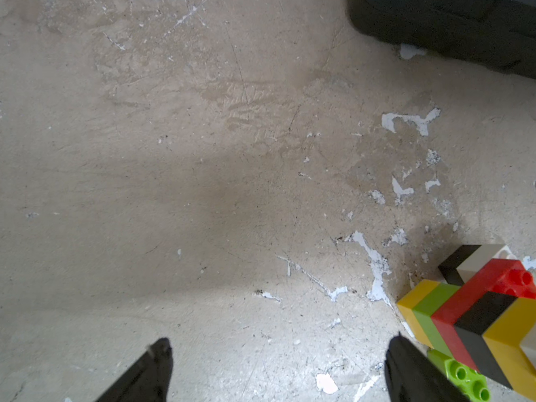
fingertip-to-long red studded plastic brick at pixel 503,278 distance ... 14.9 cm
the yellow square lego brick at pixel 503,337 left-right offset from the gripper axis ... right: 10.3 cm
